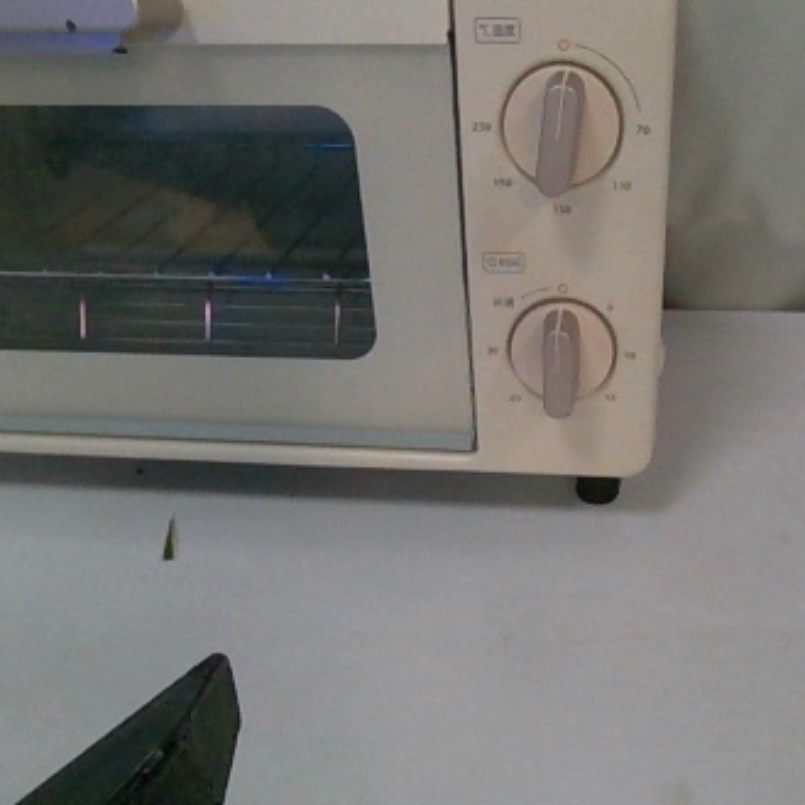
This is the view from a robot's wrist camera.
How far apart are the fingertips and the oven seen at column 417, row 206 (mm)? A rough figure will do.
Answer: 237 millimetres
